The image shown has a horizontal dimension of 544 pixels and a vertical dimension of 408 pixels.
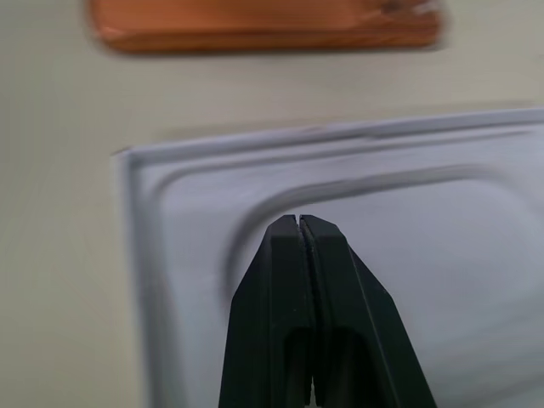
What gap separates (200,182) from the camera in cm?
11.6

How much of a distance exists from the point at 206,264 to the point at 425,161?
0.343 ft

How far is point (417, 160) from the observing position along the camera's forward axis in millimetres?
145

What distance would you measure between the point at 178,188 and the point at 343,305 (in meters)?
0.07

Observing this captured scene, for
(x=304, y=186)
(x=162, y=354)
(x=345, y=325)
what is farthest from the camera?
(x=304, y=186)

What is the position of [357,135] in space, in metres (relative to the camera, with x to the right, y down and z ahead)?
(0.038, -0.029, 0.142)

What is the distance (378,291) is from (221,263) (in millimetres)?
52

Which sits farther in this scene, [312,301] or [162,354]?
[162,354]

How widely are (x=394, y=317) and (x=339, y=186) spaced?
75 mm

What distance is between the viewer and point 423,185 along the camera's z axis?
14.1 centimetres

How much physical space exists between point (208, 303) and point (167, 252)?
0.02m

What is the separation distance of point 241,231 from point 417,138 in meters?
0.09

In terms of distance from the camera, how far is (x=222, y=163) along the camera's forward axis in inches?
4.74

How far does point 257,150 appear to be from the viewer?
12.5 cm

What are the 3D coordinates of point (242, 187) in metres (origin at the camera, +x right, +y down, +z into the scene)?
(-0.009, -0.006, 0.118)

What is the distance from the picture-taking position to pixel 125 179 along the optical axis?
0.375ft

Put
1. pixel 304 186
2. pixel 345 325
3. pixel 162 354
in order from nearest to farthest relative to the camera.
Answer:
pixel 345 325 → pixel 162 354 → pixel 304 186

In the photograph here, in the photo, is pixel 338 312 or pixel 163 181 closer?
pixel 338 312

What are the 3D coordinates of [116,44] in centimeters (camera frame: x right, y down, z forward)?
(-6.6, -7.0, 14.6)

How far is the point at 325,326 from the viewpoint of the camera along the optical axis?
0.193 feet

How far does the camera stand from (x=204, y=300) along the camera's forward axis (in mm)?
98

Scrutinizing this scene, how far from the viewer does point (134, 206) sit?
110mm
